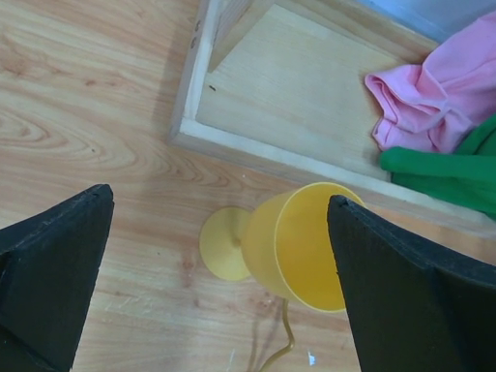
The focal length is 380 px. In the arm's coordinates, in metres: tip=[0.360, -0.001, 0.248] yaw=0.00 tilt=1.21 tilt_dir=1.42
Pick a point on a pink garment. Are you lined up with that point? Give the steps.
Pink garment: pixel (433, 101)
Spot straight below the gripper: (130, 238)
Error right in the image ≈ 0.352 m
Error up in the image ≈ 0.180 m
Image right, in the arm's axes = (cos(yaw), sin(yaw)) = (cos(0.00), sin(0.00)) = (1.000, 0.000)
Image up, in the arm's axes = (-sin(yaw), cos(yaw)) = (0.000, 1.000)
Move = error right × image right + error up × image up = 0.352 × (1.000, 0.000) + 0.180 × (0.000, 1.000) = (0.352, 0.180) m
Target = tip + move = (0.360, -0.001) + (0.352, 0.180) = (0.712, 0.179) m
Distance to move = √(0.352² + 0.180²) = 0.395 m
Lined up (within 0.02 m)? 0.395 ≥ 0.02, so no
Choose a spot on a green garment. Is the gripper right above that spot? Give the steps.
Green garment: pixel (479, 176)
Spot straight below the gripper: (130, 238)
Error right in the image ≈ 0.334 m
Error up in the image ≈ 0.069 m
Image right, in the arm's axes = (cos(yaw), sin(yaw)) = (cos(0.00), sin(0.00)) = (1.000, 0.000)
Image up, in the arm's axes = (-sin(yaw), cos(yaw)) = (0.000, 1.000)
Move = error right × image right + error up × image up = 0.334 × (1.000, 0.000) + 0.069 × (0.000, 1.000) = (0.334, 0.069) m
Target = tip + move = (0.360, -0.001) + (0.334, 0.069) = (0.694, 0.068) m
Distance to move = √(0.334² + 0.069²) = 0.341 m
Lined up (within 0.02 m)? 0.341 ≥ 0.02, so no
